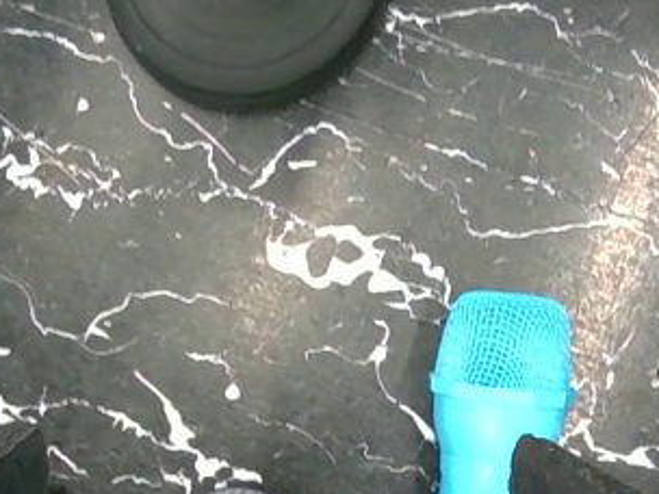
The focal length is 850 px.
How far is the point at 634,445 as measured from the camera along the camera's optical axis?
1.039 feet

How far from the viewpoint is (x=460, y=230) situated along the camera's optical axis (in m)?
0.326

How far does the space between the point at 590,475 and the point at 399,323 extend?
20.6 centimetres

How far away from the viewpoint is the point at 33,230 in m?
0.333

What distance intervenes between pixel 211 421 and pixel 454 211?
12.3 cm

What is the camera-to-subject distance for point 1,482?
0.122 m

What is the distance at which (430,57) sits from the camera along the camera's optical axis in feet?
1.091

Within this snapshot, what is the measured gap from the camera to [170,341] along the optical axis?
327 millimetres

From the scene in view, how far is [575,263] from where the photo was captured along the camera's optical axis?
32.4 centimetres

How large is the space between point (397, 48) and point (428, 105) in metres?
0.024

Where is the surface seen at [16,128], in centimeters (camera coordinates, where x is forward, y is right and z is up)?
(33.7, -12.4, 4.6)

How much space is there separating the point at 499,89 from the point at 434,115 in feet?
0.085

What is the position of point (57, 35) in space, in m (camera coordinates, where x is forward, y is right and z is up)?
(0.339, -0.107, 0.082)

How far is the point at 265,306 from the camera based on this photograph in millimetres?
327

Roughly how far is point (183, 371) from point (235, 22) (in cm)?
13.3

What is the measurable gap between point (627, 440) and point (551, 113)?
12.6cm

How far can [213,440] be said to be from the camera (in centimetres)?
32.3

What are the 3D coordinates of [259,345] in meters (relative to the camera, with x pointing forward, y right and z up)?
(0.325, -0.027, -0.038)
